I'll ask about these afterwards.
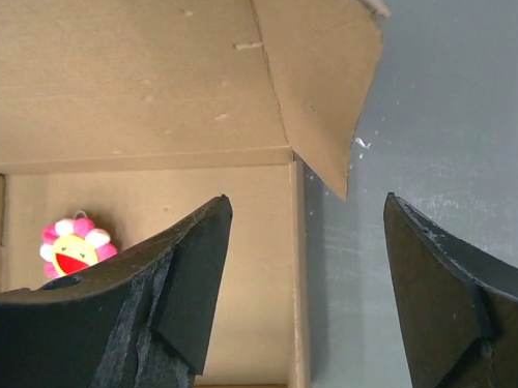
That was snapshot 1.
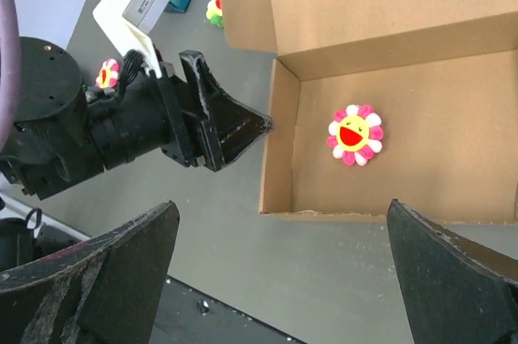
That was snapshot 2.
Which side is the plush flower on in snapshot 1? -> left
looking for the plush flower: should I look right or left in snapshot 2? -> right
